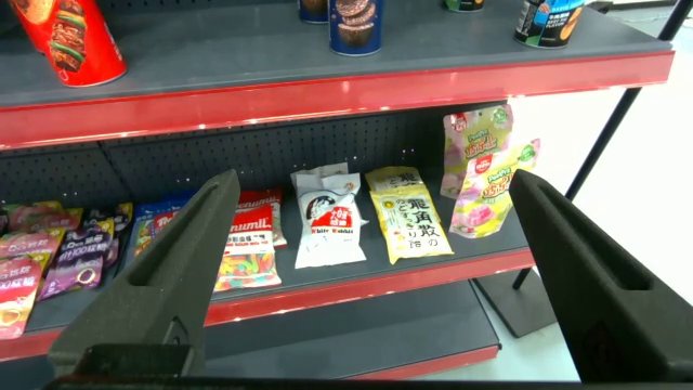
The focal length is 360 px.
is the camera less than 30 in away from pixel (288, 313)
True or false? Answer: false
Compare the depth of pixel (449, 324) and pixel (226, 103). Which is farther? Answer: pixel (449, 324)
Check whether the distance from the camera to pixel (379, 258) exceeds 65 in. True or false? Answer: false
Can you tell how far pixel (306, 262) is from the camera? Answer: approximately 28.6 in
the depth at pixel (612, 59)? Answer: approximately 17.7 in
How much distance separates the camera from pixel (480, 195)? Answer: approximately 28.0 in
